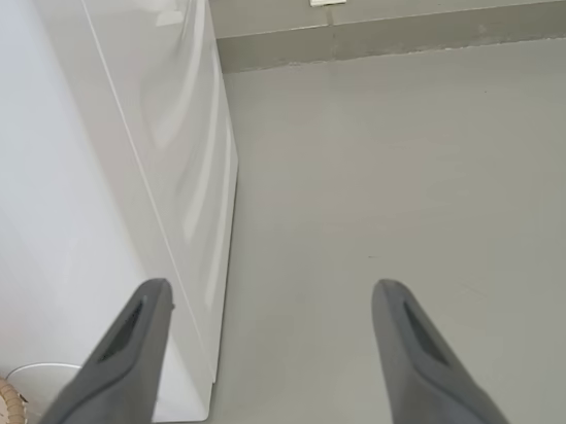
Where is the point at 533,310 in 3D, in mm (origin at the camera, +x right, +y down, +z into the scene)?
(270, 107, 555)

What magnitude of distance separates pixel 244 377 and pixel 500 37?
2.865 feet

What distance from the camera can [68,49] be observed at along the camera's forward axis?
0.246 m

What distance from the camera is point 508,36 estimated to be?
1046 millimetres

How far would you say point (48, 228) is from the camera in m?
0.298

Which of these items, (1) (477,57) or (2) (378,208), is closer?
(2) (378,208)

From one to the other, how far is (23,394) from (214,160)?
32.1 cm

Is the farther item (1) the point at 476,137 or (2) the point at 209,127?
(1) the point at 476,137

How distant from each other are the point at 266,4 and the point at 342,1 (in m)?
0.167

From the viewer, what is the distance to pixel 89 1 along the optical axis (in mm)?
271

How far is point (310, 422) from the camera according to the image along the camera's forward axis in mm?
477

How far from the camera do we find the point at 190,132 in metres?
0.481

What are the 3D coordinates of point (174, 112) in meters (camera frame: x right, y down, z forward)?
(-0.093, -0.084, 0.432)

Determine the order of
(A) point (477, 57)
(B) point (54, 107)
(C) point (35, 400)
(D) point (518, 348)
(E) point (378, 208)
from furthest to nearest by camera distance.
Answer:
(A) point (477, 57), (E) point (378, 208), (D) point (518, 348), (C) point (35, 400), (B) point (54, 107)

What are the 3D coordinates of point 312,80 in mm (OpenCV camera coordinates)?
(55, -259, 1028)

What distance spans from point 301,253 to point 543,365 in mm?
299

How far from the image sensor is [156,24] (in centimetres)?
40.0

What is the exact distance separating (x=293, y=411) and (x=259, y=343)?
0.091 metres

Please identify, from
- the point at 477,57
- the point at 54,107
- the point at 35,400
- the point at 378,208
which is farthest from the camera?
the point at 477,57

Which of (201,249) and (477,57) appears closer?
(201,249)

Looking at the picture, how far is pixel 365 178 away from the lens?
2.520ft

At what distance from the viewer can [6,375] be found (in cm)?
40.0

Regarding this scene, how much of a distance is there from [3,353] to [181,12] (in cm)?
35.0
